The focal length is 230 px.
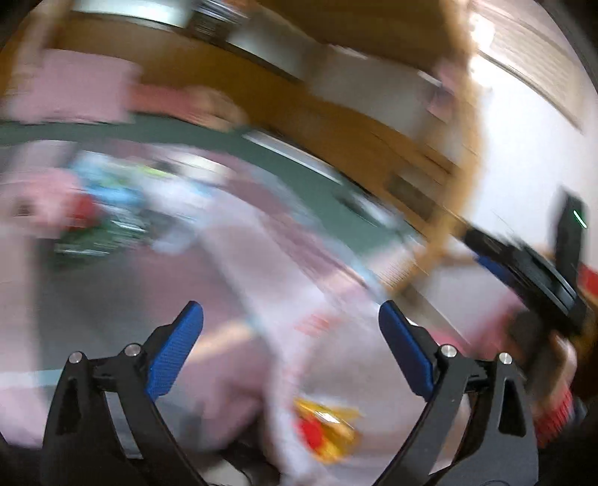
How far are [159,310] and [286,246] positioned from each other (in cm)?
26.0

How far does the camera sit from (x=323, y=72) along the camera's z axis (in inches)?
59.91

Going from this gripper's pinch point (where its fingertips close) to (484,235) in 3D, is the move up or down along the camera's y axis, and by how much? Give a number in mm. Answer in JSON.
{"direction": "up", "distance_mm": 38}

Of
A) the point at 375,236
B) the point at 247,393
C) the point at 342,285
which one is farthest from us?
the point at 375,236

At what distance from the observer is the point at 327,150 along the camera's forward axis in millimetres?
1559

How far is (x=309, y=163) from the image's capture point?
1223 millimetres

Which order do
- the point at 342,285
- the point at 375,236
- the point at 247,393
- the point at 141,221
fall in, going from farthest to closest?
the point at 375,236 → the point at 342,285 → the point at 141,221 → the point at 247,393

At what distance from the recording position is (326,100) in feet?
5.122

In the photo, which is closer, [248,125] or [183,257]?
[183,257]

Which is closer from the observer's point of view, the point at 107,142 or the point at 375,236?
the point at 107,142

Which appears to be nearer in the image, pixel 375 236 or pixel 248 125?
pixel 375 236

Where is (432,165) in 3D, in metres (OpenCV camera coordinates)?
(0.819, -0.427, 1.083)

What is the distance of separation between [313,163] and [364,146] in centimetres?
40.1

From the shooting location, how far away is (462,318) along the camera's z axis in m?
1.082

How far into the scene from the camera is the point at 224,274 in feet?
0.976

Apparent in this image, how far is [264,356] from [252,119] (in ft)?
5.610

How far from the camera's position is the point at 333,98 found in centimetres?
153.4

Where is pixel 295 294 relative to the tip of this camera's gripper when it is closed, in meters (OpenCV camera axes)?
(0.009, 0.046, 0.202)

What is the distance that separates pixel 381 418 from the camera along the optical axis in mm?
228

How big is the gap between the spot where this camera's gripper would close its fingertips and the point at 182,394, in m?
0.141

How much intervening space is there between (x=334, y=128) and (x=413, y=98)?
619 millimetres

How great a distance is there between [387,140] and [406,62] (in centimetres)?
63.3

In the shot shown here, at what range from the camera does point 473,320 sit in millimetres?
1026

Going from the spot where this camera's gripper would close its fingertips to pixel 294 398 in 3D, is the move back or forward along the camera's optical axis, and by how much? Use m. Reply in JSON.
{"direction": "forward", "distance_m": 0.033}

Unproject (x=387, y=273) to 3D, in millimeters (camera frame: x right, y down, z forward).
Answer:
(257, 88, 558)

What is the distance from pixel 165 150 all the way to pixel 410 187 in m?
1.244

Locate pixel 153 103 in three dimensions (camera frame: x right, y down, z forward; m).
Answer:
(-0.611, -0.613, 0.761)
